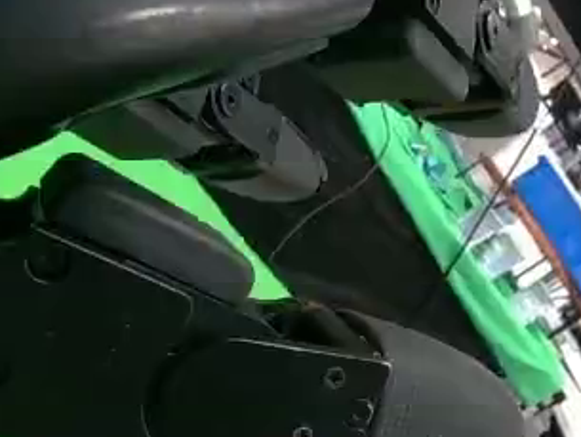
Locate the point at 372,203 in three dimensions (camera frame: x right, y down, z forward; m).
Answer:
(0.112, -0.020, 1.014)

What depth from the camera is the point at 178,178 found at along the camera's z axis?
1.825 feet

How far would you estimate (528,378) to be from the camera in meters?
1.064

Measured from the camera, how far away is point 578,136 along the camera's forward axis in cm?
599.1

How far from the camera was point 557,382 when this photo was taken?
106.5 cm

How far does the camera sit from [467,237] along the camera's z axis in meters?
1.046

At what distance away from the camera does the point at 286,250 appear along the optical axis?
1.052 meters

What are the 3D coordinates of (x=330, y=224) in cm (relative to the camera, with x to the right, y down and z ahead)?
(5.7, 0.8, 103.1)

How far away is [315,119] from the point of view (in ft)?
3.234

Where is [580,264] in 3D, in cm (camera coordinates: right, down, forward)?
(45.1, 7.2, 112.5)

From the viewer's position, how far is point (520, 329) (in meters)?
1.065

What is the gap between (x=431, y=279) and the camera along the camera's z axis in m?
1.044
